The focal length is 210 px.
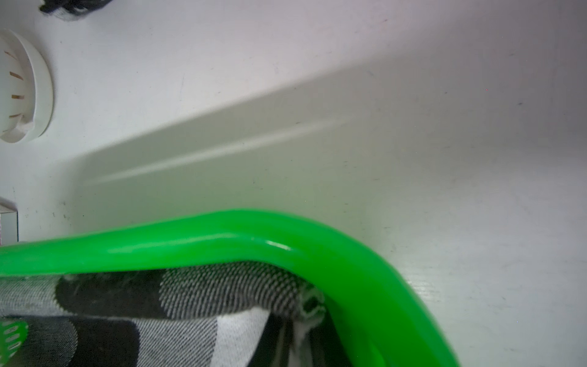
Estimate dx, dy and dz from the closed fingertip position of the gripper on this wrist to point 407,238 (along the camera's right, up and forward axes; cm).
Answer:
(7.4, 1.7, 3.9)

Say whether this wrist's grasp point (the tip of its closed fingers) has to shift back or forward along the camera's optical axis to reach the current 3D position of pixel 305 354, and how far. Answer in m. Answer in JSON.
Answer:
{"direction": "back", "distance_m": 0.033}

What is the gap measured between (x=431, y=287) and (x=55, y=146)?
14.99 inches

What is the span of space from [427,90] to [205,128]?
16.2cm

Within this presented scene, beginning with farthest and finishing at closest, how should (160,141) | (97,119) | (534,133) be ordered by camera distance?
1. (97,119)
2. (160,141)
3. (534,133)

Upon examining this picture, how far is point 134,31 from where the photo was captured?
186mm

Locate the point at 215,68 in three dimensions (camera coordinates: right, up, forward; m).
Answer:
(-0.063, 0.085, 0.164)

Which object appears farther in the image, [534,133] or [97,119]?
[97,119]

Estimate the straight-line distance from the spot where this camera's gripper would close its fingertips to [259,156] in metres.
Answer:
0.098

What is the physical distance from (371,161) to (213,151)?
0.123 m

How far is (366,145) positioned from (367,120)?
0.015 meters

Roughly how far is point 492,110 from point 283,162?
129mm

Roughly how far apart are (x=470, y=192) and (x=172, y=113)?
227 millimetres

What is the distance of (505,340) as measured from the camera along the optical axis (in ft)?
0.407

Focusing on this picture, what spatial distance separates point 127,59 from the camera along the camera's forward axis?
0.191m

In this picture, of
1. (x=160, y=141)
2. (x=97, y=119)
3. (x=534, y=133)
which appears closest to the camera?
(x=534, y=133)

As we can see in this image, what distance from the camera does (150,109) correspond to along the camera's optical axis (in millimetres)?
186

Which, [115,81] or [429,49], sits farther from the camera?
[115,81]

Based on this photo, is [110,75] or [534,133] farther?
[110,75]

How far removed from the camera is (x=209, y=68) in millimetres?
166

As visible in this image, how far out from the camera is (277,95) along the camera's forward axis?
151 mm

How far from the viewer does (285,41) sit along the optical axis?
147 millimetres

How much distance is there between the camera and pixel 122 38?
0.191m

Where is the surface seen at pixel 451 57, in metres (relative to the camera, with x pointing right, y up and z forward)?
(0.092, 0.068, 0.120)

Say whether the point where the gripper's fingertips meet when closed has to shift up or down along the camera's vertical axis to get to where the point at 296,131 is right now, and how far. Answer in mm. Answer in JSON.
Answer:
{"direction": "up", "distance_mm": 85}

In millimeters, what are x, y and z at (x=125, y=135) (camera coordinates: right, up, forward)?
(-162, 43, 197)

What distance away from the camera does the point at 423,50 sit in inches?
4.88
